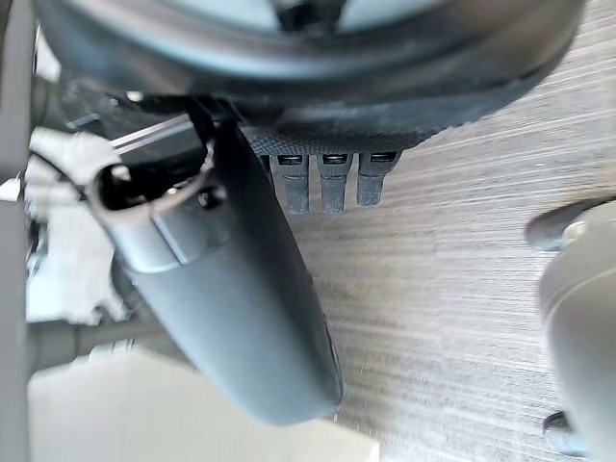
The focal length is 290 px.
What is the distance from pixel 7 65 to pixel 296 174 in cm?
27.7

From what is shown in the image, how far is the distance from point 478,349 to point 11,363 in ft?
2.105

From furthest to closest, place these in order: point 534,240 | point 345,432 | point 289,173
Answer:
point 345,432 → point 534,240 → point 289,173

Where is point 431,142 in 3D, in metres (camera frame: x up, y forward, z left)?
(0.183, 0.587, -0.243)

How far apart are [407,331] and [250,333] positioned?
0.623 metres

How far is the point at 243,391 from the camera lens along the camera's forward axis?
0.226ft

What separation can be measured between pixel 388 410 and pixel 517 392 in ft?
0.840

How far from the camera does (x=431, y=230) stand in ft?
1.927

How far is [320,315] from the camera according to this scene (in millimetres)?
78

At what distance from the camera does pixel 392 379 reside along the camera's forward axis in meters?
0.631

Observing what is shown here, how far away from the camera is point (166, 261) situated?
4.9 centimetres

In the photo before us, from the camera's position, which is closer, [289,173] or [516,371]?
[289,173]

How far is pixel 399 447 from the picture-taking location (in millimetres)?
620

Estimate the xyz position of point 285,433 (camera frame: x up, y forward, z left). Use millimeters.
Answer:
(-432, 625, 56)

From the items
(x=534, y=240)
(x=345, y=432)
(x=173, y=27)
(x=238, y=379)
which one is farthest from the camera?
(x=345, y=432)

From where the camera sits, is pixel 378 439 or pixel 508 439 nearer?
pixel 508 439

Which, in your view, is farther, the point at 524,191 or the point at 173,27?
the point at 524,191

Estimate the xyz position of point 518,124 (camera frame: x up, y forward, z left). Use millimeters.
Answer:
(191, 508, -364)

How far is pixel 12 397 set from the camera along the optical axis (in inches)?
8.06

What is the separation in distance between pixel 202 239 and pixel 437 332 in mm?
630

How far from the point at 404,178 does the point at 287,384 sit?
1.981 feet

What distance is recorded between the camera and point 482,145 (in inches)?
21.16

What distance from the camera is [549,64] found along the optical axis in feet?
0.167
